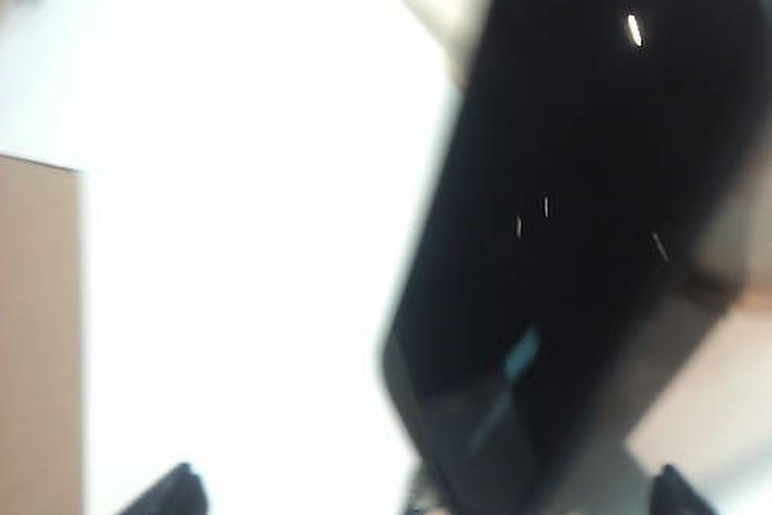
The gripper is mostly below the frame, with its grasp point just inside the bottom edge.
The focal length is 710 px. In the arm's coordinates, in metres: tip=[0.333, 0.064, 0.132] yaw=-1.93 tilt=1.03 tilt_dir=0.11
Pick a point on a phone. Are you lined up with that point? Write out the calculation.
Phone: at (635, 53)
Going straight down, the gripper lands at: (736, 477)
Gap right in the image: about 0.015 m, after correcting for the viewing angle (in raw pixels, the point is left of the landing spot)
Gap up in the image: about 0.079 m
Image right, in the arm's axes = (cos(yaw), sin(yaw)) = (cos(-1.93), sin(-1.93)) = (-0.352, -0.936)
Image up, in the arm's axes = (-sin(yaw), cos(yaw)) = (0.936, -0.352)
Move = gap right * image right + gap up * image up = 0.015 * (-0.352, -0.936) + 0.079 * (0.936, -0.352) = (0.069, -0.042) m
Target = tip + move = (0.333, 0.064) + (0.069, -0.042) = (0.402, 0.022) m
Length of the move = sqrt(0.069^2 + (-0.042)^2) = 0.081 m
Lined up (within 0.02 m)? 0.081 >= 0.02, so no
